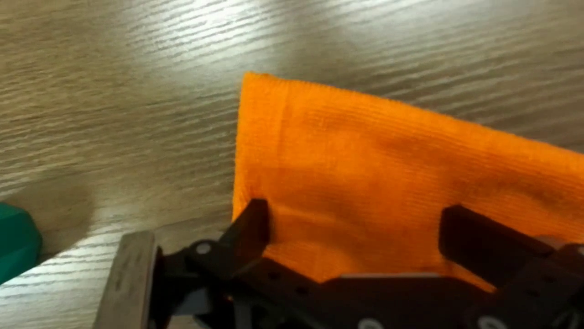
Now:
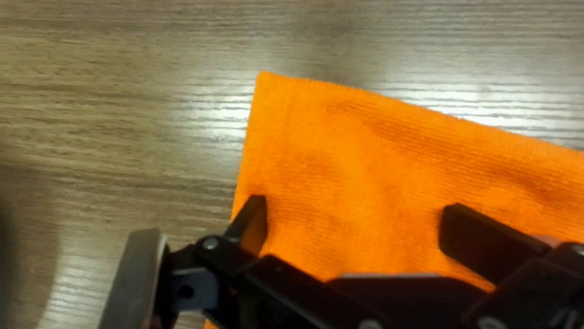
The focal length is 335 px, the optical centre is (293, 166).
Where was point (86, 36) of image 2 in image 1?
out of view
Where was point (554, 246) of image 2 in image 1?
on the gripper
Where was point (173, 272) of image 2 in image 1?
on the gripper
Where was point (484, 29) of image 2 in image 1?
out of view
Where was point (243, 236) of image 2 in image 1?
on the gripper
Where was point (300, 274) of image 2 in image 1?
on the gripper
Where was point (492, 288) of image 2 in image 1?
on the gripper
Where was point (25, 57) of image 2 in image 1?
out of view
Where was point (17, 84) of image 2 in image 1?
out of view
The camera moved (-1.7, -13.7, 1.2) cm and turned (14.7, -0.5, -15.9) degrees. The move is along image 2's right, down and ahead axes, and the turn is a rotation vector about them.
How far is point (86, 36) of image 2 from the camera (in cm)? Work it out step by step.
In image 1: out of view, so can't triangulate
Depth ≈ 19.8 cm
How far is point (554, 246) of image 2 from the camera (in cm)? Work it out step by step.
In image 1: it moves with the camera, so can't triangulate
Depth ≈ 11.4 cm
